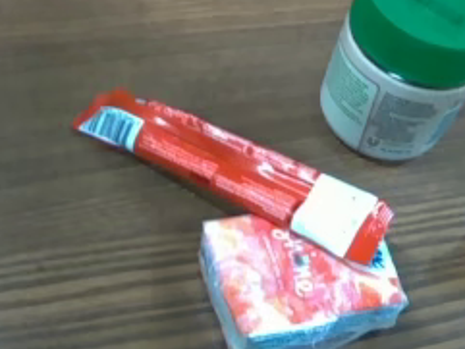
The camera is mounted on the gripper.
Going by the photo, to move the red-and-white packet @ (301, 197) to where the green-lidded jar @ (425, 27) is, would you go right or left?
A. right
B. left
A. right
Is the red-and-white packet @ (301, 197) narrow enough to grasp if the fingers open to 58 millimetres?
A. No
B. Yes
B. Yes
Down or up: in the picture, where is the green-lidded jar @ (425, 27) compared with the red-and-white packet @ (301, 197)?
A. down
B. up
B. up
